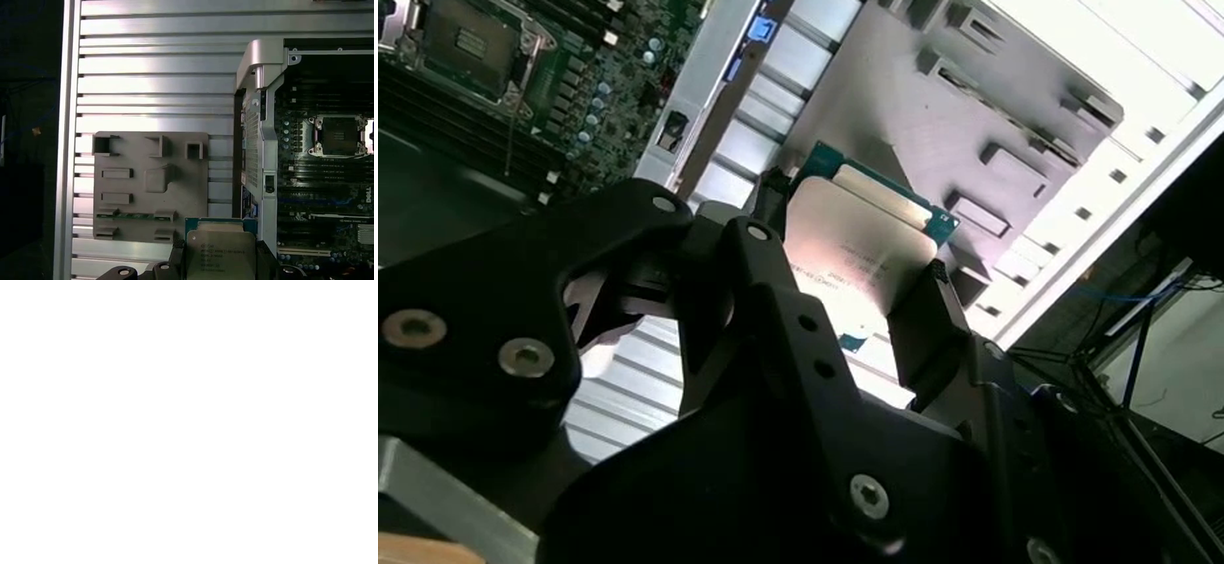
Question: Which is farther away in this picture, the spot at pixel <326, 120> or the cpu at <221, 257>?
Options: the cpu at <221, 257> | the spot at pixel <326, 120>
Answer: the spot at pixel <326, 120>

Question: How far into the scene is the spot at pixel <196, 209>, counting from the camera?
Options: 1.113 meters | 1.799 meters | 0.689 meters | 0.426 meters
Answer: 0.426 meters

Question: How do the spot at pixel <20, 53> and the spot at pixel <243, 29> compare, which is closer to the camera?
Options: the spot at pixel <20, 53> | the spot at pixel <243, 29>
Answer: the spot at pixel <243, 29>

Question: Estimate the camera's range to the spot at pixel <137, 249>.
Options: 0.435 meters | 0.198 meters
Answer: 0.435 meters

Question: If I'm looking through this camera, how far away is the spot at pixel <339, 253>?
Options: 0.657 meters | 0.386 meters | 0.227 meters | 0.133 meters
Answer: 0.386 meters

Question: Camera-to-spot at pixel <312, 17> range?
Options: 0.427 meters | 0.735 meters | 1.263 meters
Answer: 0.427 meters

